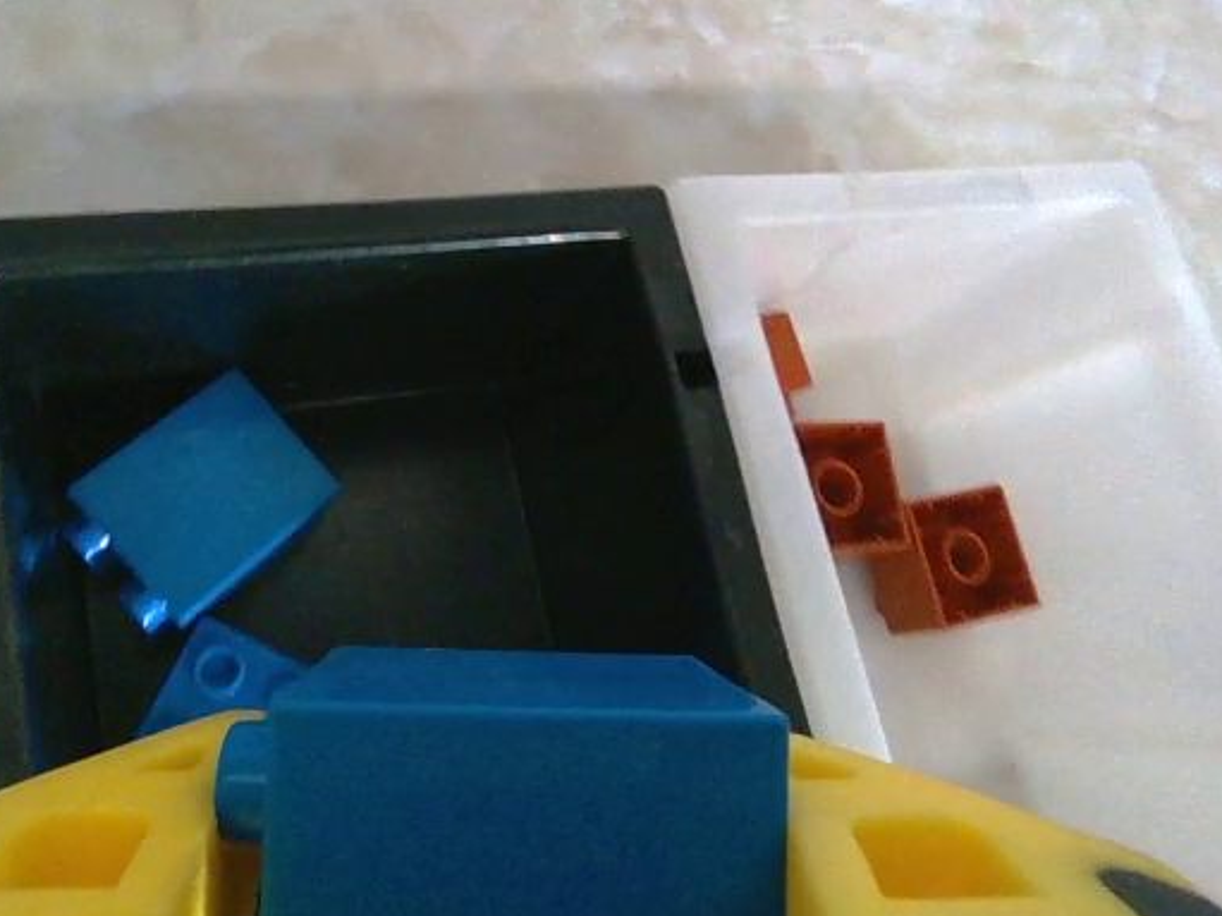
Q: how wide would u say the blue lego at (197, 503) is
Reply in plain English.
A: 38 mm, roughly.
Q: The blue brick at (228, 670) and the black container: which one is nearer to the camera? Reply in plain English.
A: The blue brick is nearer the lens.
Q: I want to know how far the blue lego at (197, 503) is from the camera. Reply in plain English.
A: The camera is 172 mm from the blue lego at (197, 503).
